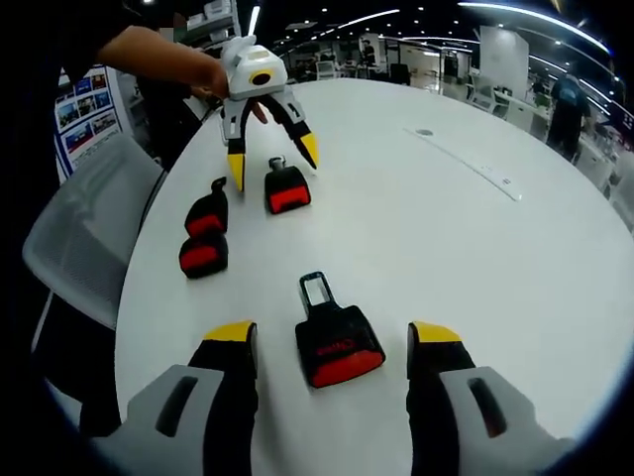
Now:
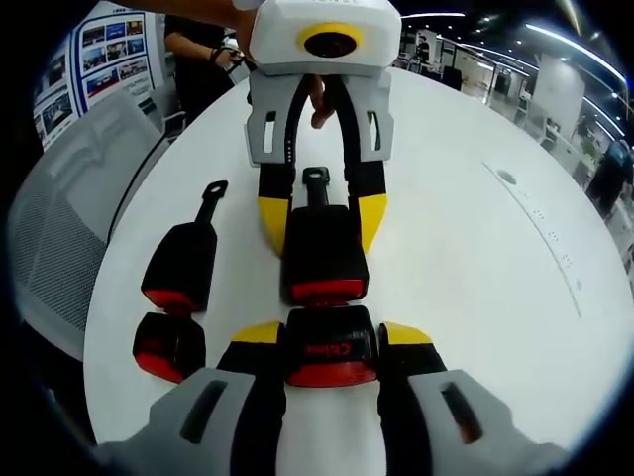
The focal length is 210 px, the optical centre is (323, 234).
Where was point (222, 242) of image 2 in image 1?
[231, 205]
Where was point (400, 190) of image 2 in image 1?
[336, 158]
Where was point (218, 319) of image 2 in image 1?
[235, 236]
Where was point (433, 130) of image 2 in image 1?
[365, 120]
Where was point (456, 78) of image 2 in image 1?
[403, 73]
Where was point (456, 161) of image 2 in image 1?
[381, 134]
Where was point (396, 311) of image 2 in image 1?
[337, 208]
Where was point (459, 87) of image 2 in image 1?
[408, 81]
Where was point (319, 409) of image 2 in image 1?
[300, 259]
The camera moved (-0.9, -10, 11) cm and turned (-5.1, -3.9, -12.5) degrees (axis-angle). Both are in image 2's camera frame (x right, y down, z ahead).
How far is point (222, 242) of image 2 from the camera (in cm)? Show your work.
In image 1: (231, 205)
Lens distortion: too large to triangulate
Depth by eye ≈ 17.3 cm
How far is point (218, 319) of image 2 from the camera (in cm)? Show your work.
In image 1: (235, 236)
Lens distortion: too large to triangulate
Depth by eye ≈ 12.8 cm
